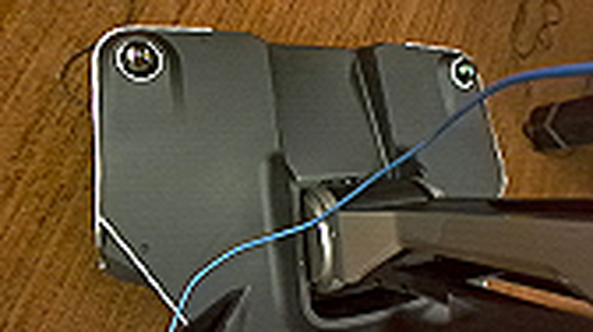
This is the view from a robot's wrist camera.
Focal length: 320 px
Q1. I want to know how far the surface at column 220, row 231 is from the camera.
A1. ~15.2 in.

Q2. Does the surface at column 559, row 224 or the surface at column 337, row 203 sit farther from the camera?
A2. The surface at column 337, row 203.

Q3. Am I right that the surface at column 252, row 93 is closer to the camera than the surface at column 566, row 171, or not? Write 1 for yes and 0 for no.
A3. 1

